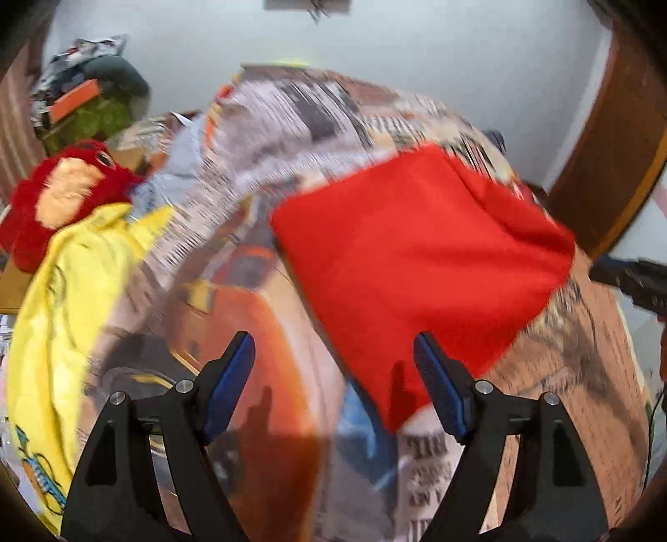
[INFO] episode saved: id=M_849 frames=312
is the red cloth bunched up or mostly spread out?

mostly spread out

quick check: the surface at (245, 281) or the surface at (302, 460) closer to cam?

surface at (302, 460)

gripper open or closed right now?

The gripper is open.

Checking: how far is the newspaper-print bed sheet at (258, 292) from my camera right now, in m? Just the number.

0.250

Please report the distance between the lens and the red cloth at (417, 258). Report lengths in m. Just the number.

0.190

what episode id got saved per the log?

The saved episode id is M_849.

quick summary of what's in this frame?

A two-fingered gripper is in front of a bed with a printed cover, with a piece of fabric laid out on top and a plush toy and a towel off to the left.

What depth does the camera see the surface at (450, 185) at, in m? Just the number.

0.236

